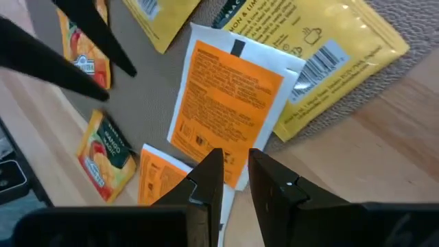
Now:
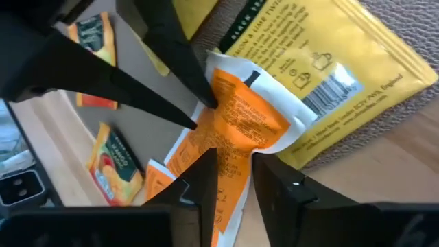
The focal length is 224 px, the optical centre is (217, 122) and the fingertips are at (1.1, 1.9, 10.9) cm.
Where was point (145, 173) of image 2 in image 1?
[138, 158]
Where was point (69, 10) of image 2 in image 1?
out of view
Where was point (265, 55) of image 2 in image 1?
[259, 32]
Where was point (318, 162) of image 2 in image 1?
[309, 131]
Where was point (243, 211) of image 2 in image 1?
[236, 194]
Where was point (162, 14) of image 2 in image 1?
out of view
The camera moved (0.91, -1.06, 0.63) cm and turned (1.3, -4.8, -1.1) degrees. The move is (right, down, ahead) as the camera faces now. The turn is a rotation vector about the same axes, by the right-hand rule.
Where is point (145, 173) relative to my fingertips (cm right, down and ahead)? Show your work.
In image 1: (138, 158)
Lens distortion: small
Without the rotation = (138, 158) rotated by (-1.3, 4.8, 1.1) degrees = (158, 161)
Shift in x = 158 - 145 = 13 px
Pixels from centre = 158 - 217 = -59 px
Depth = (focal length * move right - pixels from centre * move ahead) / shift = (224 * 0.91 - (-59) * 0.63) / 13 = (203.84 - (-37.17)) / 13 = 241.01 / 13 = 18.5 cm
Right of the camera = (x - centre x) * depth / focal length = (145 - 217) * 18.5 / 224 = -5.9 cm
Down from the camera = (y - centre y) * depth / focal length = (173 - 122) * 18.5 / 224 = 4.2 cm
From the fingertips = (right, down, depth) - fingertips = (-5.9, 4.2, 18.5) - (1.1, 1.9, 10.9) = (-7.0, 2.3, 7.6) cm
Between the fingers? no
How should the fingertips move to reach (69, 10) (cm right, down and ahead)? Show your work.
In image 1: out of view, so can't triangulate
Depth by eye ≈ 9.1 cm
Right of the camera = (x - centre x) * depth / focal length = (69 - 217) * 9.1 / 224 = -6.0 cm
Down from the camera = (y - centre y) * depth / focal length = (10 - 122) * 9.1 / 224 = -4.5 cm
From the fingertips = (right, down, depth) - fingertips = (-6.0, -4.5, 9.1) - (1.1, 1.9, 10.9) = (-7.1, -6.4, -1.8) cm
Between the fingers? no
